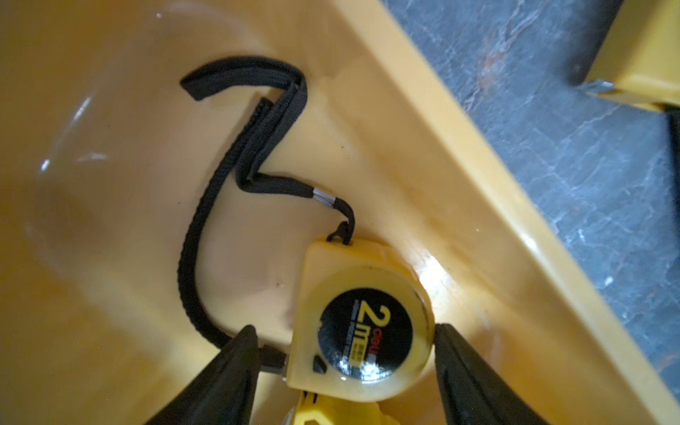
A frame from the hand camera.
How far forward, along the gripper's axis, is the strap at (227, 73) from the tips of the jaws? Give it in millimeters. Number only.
45
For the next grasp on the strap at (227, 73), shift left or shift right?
left
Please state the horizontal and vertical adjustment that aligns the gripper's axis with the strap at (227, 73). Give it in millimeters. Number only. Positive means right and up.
-46, 90
